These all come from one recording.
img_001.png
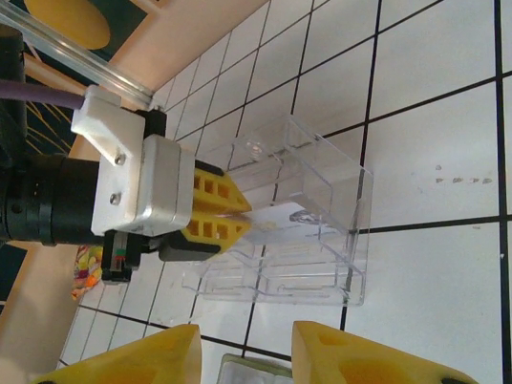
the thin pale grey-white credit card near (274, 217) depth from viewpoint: 11 inches.
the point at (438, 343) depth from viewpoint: 9 inches.
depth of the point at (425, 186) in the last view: 10 inches.
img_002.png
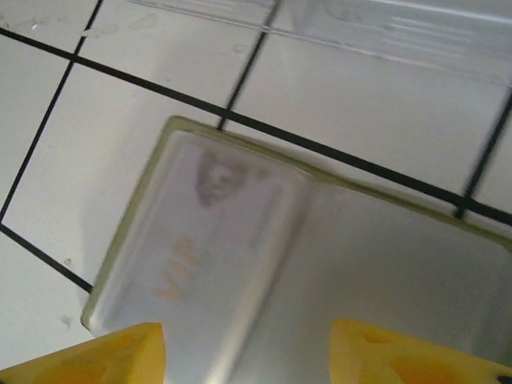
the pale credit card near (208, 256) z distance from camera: 6 inches.
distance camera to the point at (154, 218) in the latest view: 6 inches.
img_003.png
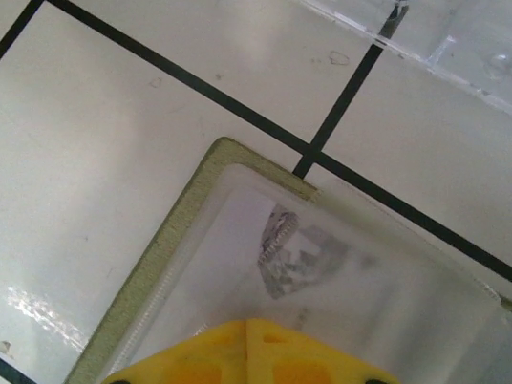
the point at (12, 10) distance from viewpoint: 5 inches.
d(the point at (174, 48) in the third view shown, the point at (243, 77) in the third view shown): 1 inch.
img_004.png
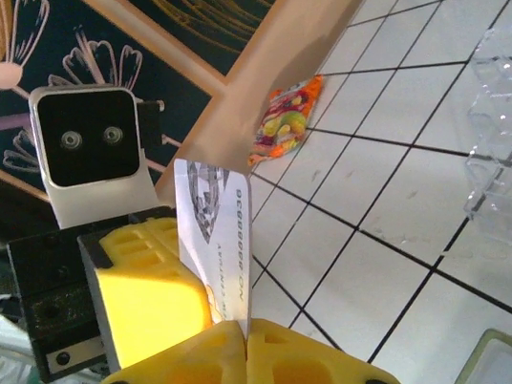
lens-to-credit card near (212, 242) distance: 4 inches.
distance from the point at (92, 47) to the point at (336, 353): 26 inches.
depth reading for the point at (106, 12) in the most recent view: 24 inches.
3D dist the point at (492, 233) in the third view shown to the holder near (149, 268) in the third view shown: 4 inches.
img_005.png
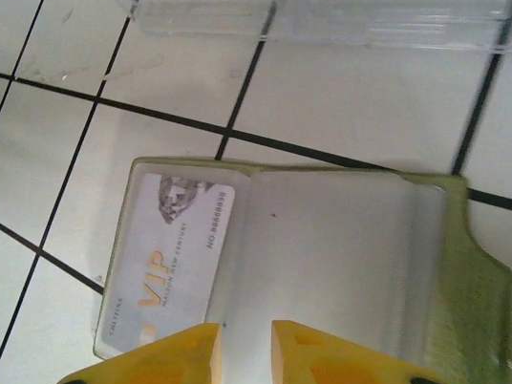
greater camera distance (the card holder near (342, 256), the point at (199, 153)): The point at (199, 153).
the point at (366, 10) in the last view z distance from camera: 7 inches.
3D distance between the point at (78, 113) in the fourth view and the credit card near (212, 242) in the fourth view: 4 inches.
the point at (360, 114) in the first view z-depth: 13 inches.
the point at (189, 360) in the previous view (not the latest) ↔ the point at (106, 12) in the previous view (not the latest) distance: 26 inches.
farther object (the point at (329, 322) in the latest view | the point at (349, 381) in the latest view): The point at (329, 322) in the latest view.
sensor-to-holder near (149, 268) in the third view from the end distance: 4 inches.
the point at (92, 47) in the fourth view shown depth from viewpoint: 24 inches.
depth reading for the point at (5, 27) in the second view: 9 inches.
